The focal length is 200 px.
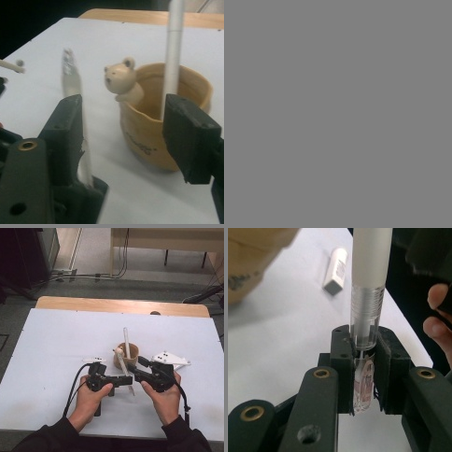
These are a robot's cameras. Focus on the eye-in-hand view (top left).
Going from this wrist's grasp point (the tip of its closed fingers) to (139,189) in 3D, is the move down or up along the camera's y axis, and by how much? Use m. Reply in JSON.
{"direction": "down", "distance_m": 0.068}

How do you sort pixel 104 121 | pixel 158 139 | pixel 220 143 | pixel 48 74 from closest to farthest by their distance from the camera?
pixel 220 143
pixel 158 139
pixel 104 121
pixel 48 74

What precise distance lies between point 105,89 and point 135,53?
0.098 meters

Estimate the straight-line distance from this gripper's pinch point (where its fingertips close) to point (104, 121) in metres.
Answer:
0.153

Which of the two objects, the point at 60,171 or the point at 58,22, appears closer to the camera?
the point at 60,171

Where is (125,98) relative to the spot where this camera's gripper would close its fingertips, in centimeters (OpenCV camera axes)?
(0.4, -1.8, 5.5)

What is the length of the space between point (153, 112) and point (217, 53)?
16.4 cm

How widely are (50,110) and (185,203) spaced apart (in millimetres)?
217

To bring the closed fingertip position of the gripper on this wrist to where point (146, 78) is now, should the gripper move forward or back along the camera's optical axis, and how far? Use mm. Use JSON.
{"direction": "forward", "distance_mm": 91}

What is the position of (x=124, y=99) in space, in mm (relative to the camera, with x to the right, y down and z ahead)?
(10, -10, 168)

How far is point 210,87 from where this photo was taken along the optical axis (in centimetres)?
15.7

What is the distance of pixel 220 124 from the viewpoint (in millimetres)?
223

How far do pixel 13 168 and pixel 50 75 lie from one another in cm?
33.2

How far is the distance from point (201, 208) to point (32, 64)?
1.254 feet

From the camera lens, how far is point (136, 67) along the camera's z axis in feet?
1.078

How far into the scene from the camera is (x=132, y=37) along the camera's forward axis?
0.397 metres

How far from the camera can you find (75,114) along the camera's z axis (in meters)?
0.087

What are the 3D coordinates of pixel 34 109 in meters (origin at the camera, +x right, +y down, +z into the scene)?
(-0.119, -0.004, 0.313)

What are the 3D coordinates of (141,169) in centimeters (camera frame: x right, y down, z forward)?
(3.0, 5.9, 20.8)

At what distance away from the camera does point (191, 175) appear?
8.1cm

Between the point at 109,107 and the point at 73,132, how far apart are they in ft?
0.658

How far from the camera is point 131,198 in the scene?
0.625 feet

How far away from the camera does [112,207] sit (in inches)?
7.41

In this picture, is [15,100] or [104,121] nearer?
[104,121]

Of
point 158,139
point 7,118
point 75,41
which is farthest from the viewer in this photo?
point 75,41

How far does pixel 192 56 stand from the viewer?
316 mm

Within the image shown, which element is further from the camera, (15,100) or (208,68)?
(15,100)
